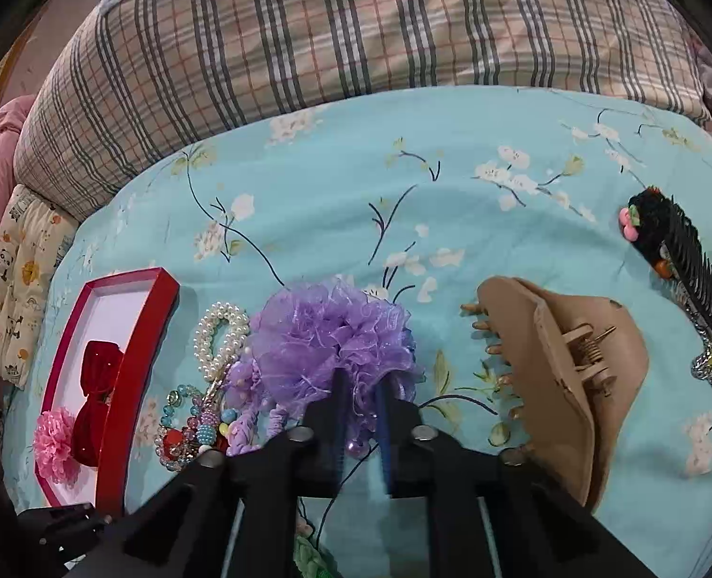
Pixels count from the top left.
which one closer to camera, the spot at pixel (477,422) or the spot at pixel (546,225)? Should be the spot at pixel (477,422).
Give me the depth of the spot at pixel (414,503). Maybe 9.7 cm.
The spot at pixel (596,314) vs the spot at pixel (282,346): is the first one farther from the camera? Reply YES or NO. NO
Estimate depth: the spot at pixel (441,263). The camera is 15.6 cm from the spot at pixel (441,263).
Estimate the camera's range to the spot at pixel (423,112). Its depth is about 23.1 cm.
What is the true 3D distance from the spot at pixel (423,112) to the spot at pixel (282,346)? Close to 23.4 cm.
How far are the spot at pixel (414,503) and the spot at pixel (596,314) from each other? Straight line: 10.2 cm.
